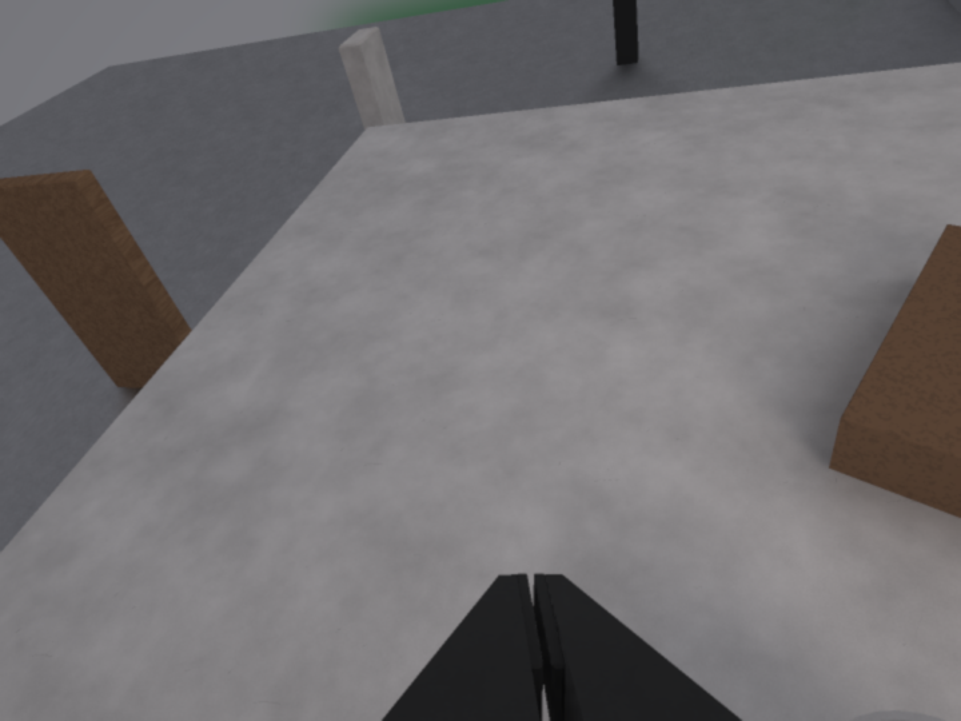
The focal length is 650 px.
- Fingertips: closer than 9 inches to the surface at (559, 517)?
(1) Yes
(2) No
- (2)
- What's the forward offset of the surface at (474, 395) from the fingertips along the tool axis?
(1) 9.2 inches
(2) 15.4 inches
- (2)
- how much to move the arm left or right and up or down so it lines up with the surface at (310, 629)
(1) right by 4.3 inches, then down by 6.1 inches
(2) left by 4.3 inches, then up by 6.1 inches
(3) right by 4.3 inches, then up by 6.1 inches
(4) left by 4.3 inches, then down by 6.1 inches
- (4)
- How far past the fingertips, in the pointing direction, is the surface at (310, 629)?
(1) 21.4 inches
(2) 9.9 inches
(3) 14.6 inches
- (2)
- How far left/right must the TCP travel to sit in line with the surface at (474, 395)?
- left by 0.4 inches
